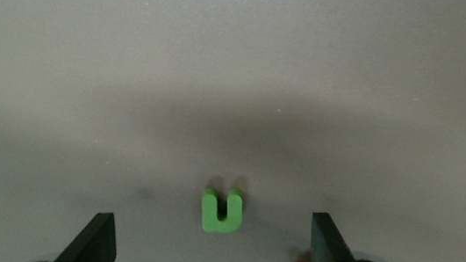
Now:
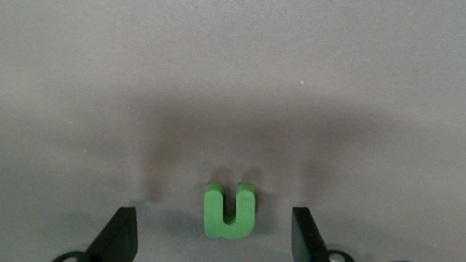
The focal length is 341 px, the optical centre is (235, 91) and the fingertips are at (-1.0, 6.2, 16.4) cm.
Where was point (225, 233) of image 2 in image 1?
[219, 227]
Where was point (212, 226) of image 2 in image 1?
[208, 220]
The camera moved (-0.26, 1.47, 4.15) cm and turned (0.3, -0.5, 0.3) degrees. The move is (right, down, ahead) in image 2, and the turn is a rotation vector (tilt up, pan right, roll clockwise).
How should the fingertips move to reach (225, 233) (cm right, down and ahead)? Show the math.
In image 1: (219, 227)
Lens distortion: small
With the camera's turn undone = (219, 227) rotated by (-0.3, 0.5, -0.3) degrees = (223, 229)
Disparity in y = 229 - 233 = -4 px, too small to triangulate
Depth ≈ 15.6 cm
Right of the camera = (x - centre x) * depth / focal length = (225 - 235) * 15.6 / 341 = -0.5 cm
Down from the camera = (y - centre y) * depth / focal length = (233 - 91) * 15.6 / 341 = 6.5 cm
From the fingertips = (right, down, depth) - fingertips = (-0.5, 6.5, 15.6) - (-1.0, 6.2, 16.4) = (0.5, 0.3, -0.8) cm
If I closed now, would that point be between the fingertips? yes
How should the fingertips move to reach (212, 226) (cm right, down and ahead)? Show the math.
In image 1: (208, 220)
Lens distortion: small
With the camera's turn undone = (208, 220) rotated by (-0.3, 0.5, -0.3) degrees = (212, 222)
Disparity in y = 222 - 226 = -4 px, too small to triangulate
Depth ≈ 15.5 cm
Right of the camera = (x - centre x) * depth / focal length = (212 - 235) * 15.5 / 341 = -1.0 cm
Down from the camera = (y - centre y) * depth / focal length = (226 - 91) * 15.5 / 341 = 6.1 cm
From the fingertips = (right, down, depth) - fingertips = (-1.0, 6.1, 15.5) - (-1.0, 6.2, 16.4) = (0.0, -0.1, -0.9) cm
If I closed now, would that point be between the fingertips? yes
